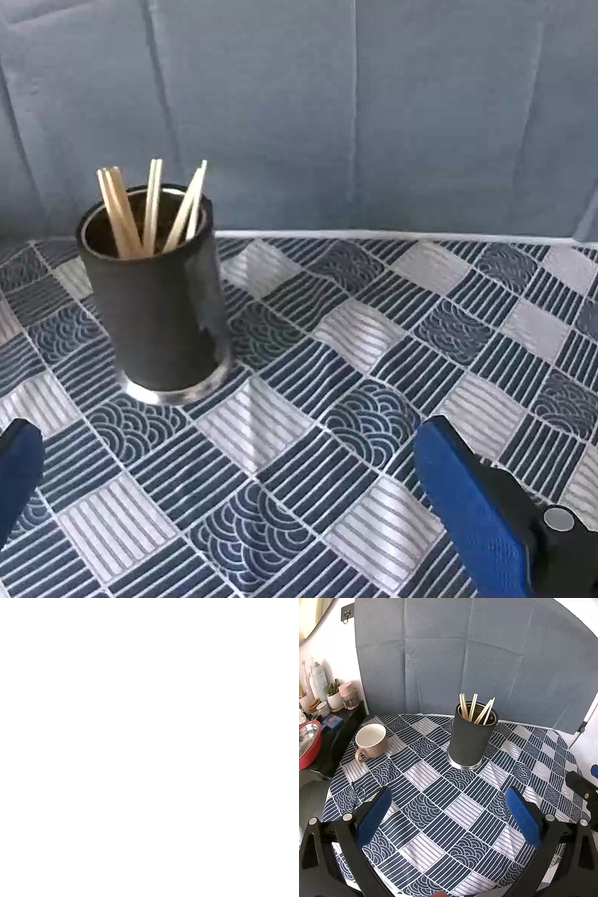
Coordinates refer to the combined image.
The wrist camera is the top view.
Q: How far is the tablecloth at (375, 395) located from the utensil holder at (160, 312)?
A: 20.7 cm
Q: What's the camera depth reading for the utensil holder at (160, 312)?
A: 33.4 cm
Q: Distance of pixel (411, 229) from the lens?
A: 58.0 cm
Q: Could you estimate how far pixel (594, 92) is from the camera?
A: 42.9 cm
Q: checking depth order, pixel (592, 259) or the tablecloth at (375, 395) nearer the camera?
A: the tablecloth at (375, 395)
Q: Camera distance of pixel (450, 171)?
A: 51.9 cm
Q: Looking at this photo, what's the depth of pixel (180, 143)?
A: 49.1 cm
